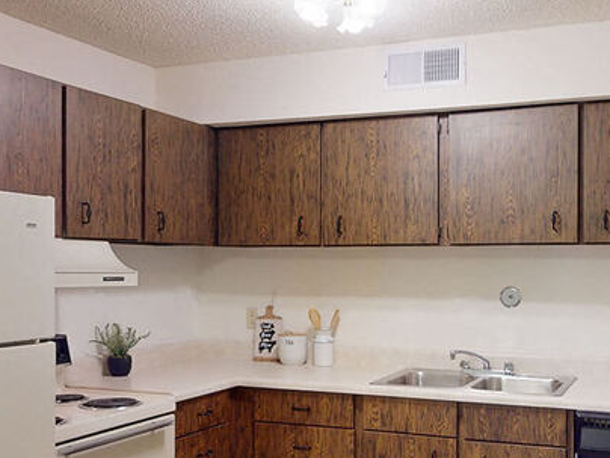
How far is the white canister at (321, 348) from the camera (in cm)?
440.2
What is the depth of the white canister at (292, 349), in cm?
445.3
